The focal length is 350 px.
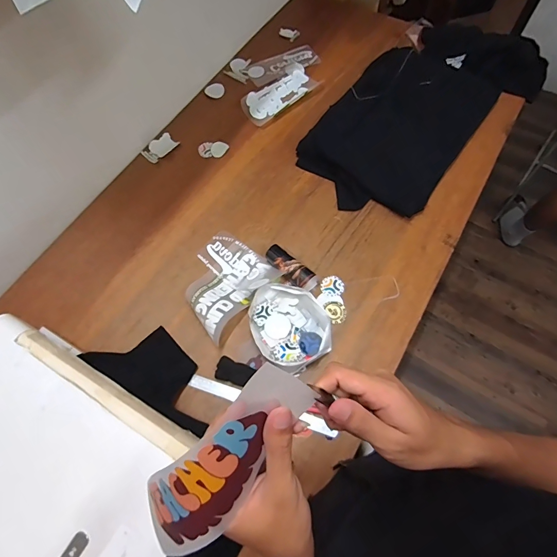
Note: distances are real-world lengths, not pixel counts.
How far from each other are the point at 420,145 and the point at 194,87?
725mm

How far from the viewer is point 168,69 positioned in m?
1.066

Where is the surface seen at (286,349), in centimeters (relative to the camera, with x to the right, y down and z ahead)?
(1.8, 15.8, 77.1)

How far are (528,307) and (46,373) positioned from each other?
1.882 meters

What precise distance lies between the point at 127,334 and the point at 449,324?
1.399m

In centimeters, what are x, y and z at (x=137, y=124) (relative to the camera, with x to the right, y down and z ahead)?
(-40.7, -44.5, 103.4)

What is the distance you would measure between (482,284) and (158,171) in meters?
1.513

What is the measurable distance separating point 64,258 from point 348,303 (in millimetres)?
734

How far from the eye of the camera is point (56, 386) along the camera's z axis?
600 mm

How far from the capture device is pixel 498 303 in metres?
1.648

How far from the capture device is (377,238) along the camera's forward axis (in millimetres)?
899

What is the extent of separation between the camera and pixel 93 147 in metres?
0.993

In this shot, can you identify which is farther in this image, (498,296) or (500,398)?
(498,296)

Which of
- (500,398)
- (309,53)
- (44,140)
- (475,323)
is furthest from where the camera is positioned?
(475,323)

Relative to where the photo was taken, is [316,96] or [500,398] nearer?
[316,96]

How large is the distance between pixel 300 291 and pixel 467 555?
0.575 m

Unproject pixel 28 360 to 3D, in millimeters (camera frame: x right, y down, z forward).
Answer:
(-443, 145, 624)

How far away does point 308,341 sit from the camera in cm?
77.8

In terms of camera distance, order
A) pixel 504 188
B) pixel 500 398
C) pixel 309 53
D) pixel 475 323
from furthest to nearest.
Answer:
pixel 504 188
pixel 475 323
pixel 500 398
pixel 309 53

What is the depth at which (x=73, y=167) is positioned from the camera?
0.972 metres

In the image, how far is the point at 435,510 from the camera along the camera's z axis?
0.311 meters

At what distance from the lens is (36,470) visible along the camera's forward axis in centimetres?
55.5

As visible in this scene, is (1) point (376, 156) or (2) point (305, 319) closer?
(2) point (305, 319)
